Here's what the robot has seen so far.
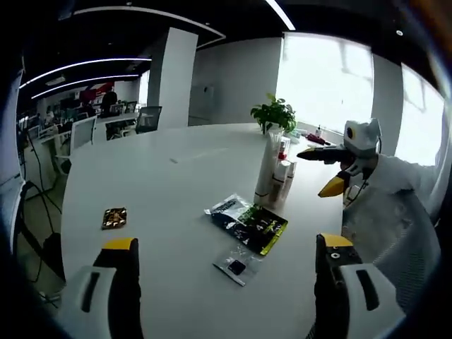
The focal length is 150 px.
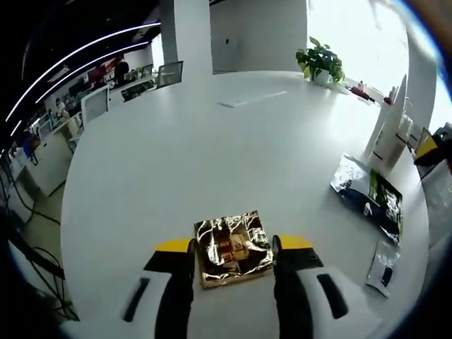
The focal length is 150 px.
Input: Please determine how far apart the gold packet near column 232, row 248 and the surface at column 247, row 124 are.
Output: 228 mm
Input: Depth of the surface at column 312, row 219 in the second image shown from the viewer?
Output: 130 mm
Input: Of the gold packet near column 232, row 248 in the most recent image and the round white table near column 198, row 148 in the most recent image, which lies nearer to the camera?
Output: The gold packet
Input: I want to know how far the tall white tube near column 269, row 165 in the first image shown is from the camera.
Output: 314 mm
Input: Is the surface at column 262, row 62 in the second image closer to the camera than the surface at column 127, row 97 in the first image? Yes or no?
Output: Yes
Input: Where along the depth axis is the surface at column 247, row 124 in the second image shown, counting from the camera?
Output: 276 mm
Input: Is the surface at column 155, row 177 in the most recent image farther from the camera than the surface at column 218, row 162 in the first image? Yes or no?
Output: No
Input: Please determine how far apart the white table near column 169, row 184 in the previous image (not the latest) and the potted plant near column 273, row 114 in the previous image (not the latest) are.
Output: 971 mm
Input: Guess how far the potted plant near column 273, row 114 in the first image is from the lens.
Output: 1072 mm
